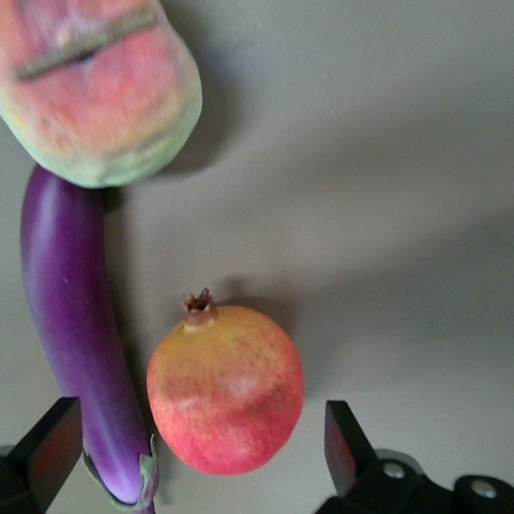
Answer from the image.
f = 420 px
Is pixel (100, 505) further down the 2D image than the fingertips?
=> Yep
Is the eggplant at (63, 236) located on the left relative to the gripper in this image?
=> Yep
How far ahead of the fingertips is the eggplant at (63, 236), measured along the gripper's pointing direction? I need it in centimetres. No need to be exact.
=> 4
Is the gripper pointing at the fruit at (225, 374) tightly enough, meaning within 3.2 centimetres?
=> Yep
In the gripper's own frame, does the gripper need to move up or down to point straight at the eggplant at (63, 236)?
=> up
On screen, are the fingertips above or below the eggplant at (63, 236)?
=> Below
